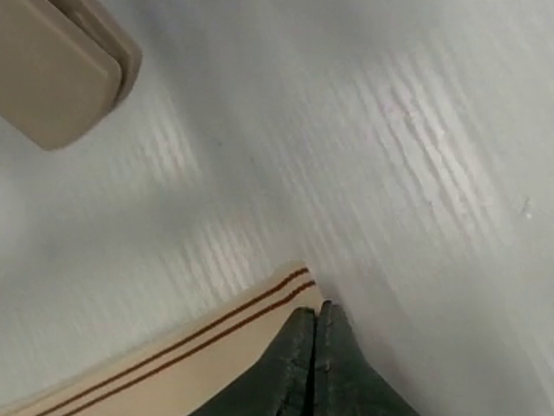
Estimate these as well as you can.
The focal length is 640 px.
the clip at column 2, row 8 distance from the beige striped waistband at column 146, row 371 (centimetres) ... 13
the beige striped waistband at column 146, row 371 camera depth (centimetres) ... 20
farther from camera (the spot at pixel column 206, row 315 vs the clip at column 2, row 8) ... spot at pixel column 206, row 315
closer to viewer the spot at pixel column 368, row 339 vs the spot at pixel column 34, row 65 ... spot at pixel column 34, row 65
nearer the camera, the spot at pixel column 456, row 101 or the spot at pixel column 129, row 28 ... spot at pixel column 456, row 101
the spot at pixel column 82, row 301 distance from lens (centimetres) ... 21
the spot at pixel column 135, row 294 camera distance (centimetres) ... 20
Euclidean the spot at pixel column 82, row 301–the spot at pixel column 34, row 65 (centimetres) ... 12
